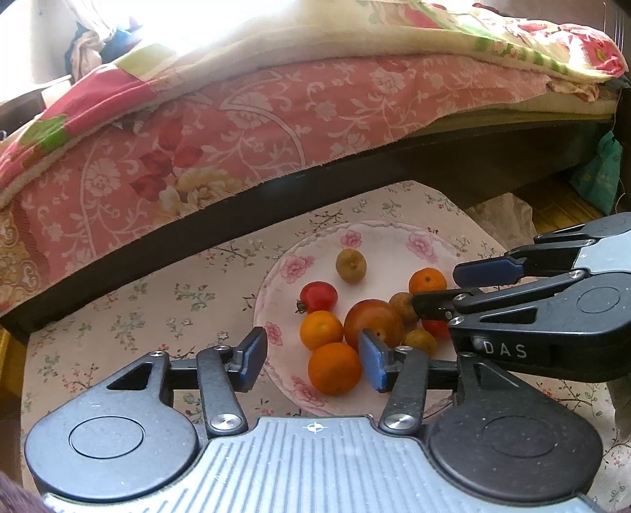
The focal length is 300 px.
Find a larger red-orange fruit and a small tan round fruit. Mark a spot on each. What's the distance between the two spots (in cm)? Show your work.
Larger red-orange fruit: pixel (375, 316), depth ≈ 19.4 cm
Small tan round fruit: pixel (351, 262), depth ≈ 24.6 cm
Difference in the image plane ≈ 3.8 cm
Depth difference = 24.6 - 19.4 = 5.2 cm
Total distance = √(difference in the image plane² + depth difference²) = √(3.8² + 5.2²) = 6.4 cm
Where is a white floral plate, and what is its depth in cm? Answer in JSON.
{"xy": [395, 250], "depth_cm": 26.6}
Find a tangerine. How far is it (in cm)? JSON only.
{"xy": [334, 369], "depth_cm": 17.6}
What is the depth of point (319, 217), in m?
0.333
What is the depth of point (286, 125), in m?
0.278
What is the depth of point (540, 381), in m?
0.174
